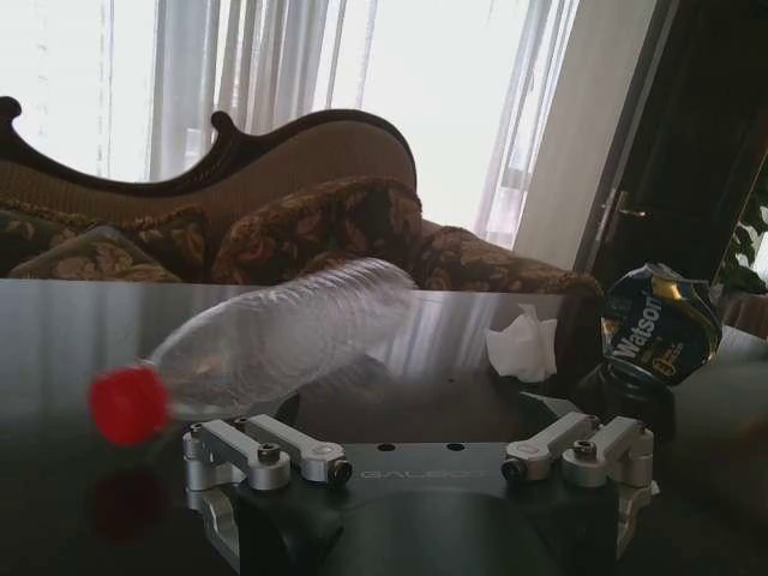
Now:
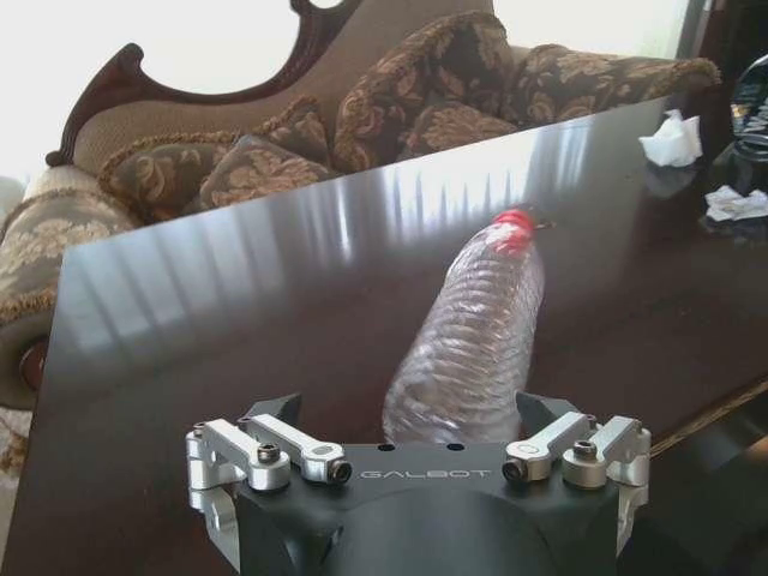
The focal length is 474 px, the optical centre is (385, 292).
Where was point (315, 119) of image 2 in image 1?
[197, 232]
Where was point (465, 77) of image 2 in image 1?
[370, 234]
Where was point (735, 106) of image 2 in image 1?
[603, 320]
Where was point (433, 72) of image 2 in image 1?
[338, 221]
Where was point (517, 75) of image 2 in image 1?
[422, 246]
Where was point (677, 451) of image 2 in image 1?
out of view
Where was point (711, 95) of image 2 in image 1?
[586, 305]
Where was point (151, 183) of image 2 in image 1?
out of view
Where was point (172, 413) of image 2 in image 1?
out of view
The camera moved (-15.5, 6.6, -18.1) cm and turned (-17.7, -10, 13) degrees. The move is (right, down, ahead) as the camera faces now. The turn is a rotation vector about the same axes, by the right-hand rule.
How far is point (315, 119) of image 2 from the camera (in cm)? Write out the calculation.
Match in image 1: (197, 232)
Lens distortion: small
Without the rotation = (197, 232) rotated by (17.7, 10, -13) degrees = (251, 118)
Disparity in x = 251 - 315 = -64 px
Pixels from centre = 251 - 385 = -134 px
Depth = (focal length * move right - pixels from centre * move ahead) / disparity = (474 * (-15.5) - (-134) * (-18.1)) / (-64) = (-7347 - 2425.4) / (-64) = -9772.4 / (-64) = 152.7 cm
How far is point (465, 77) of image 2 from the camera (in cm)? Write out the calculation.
Match in image 1: (370, 234)
Lens distortion: small
Without the rotation = (370, 234) rotated by (17.7, 10, -13) degrees = (424, 70)
Disparity in x = 424 - 465 = -41 px
Pixels from centre = 424 - 385 = 39 px
Depth = (focal length * move right - pixels from centre * move ahead) / disparity = (474 * (-15.5) - 39 * (-18.1)) / (-41) = (-7347 - (-705.9)) / (-41) = -6641.1 / (-41) = 162.0 cm
